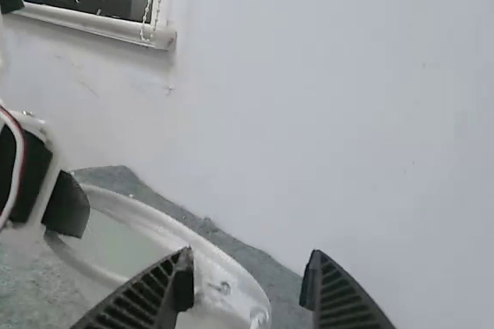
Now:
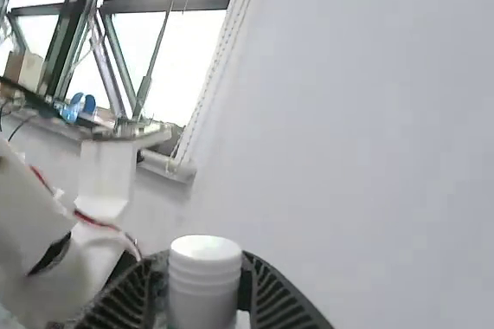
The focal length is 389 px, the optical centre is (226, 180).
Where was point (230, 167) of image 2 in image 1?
[212, 23]
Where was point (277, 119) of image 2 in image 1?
out of view
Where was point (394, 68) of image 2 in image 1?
out of view
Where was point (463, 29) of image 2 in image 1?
out of view
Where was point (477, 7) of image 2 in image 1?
out of view
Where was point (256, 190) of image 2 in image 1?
[245, 46]
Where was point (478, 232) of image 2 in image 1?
out of view
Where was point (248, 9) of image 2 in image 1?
out of view
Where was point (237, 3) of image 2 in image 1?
out of view
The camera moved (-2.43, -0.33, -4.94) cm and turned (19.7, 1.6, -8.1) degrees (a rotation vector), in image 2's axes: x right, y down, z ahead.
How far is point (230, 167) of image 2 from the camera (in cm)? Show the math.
In image 1: (212, 23)
Lens distortion: small
Without the rotation = (212, 23) rotated by (-19.7, -1.6, 8.1) degrees = (214, 163)
Parallax in x = 214 - 230 = -16 px
Pixels from centre = 214 - 226 = -12 px
Depth = (focal length * move right - pixels from centre * move ahead) / parallax = (389 * (-2.43) - (-12) * (-4.94)) / (-16) = (-945.27 - 59.28) / (-16) = -1004.55 / (-16) = 62.8 cm
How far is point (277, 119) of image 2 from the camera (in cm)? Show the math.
In image 1: out of view, so can't triangulate
Depth ~ 58.3 cm
